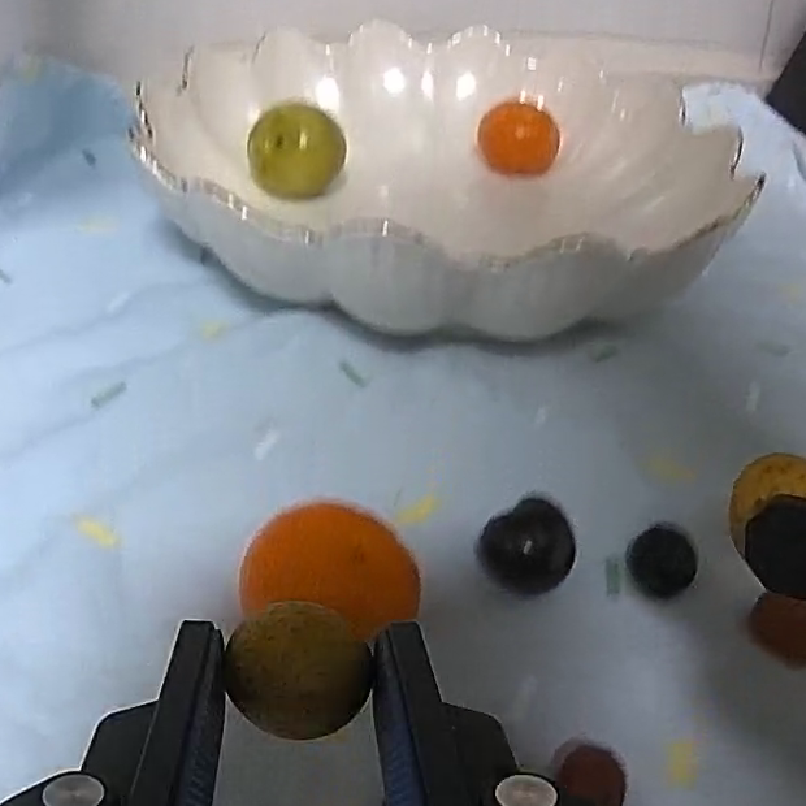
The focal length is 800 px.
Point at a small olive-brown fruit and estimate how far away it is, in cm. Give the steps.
Pixel: (293, 688)
Endpoints: (297, 601), (297, 740)
Size in pixels = 740 - 601 = 139 px
Real size ≈ 2.1 cm
Depth = focal length · real size / size in pixels = 800 · 2.1 / 139 = 12.1 cm
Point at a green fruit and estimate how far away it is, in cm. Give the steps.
Pixel: (293, 148)
Endpoints: (247, 151), (346, 151)
Size in pixels = 346 - 247 = 99 px
Real size ≈ 4.8 cm
Depth = focal length · real size / size in pixels = 800 · 4.8 / 99 = 38.8 cm
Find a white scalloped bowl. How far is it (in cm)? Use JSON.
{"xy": [475, 299], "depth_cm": 25.9}
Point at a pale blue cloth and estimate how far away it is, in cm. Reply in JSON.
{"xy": [72, 468], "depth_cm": 25.4}
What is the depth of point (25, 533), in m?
0.234
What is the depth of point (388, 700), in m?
0.104
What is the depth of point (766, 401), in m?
0.280
